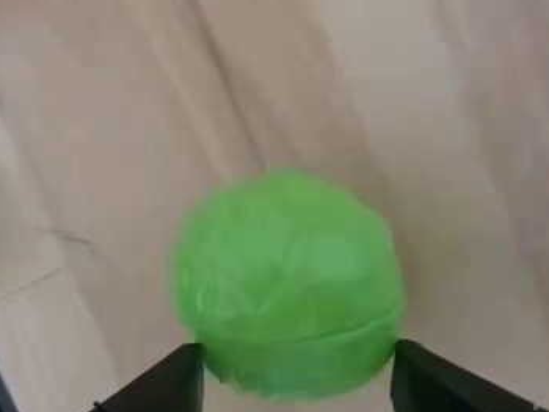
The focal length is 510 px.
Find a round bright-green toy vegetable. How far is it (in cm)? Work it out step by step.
Position in the image: (289, 285)
Edges: (261, 177), (313, 398)
Size in the image = √((313 − 261)² + (398 − 177)²) = 227 px
Physical size ≈ 4.8 cm
Distance = focal length × physical size / size in the image = 510 × 4.8 / 227 = 10.8 cm
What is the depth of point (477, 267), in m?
0.122
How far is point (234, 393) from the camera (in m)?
0.147
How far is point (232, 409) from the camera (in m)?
0.148
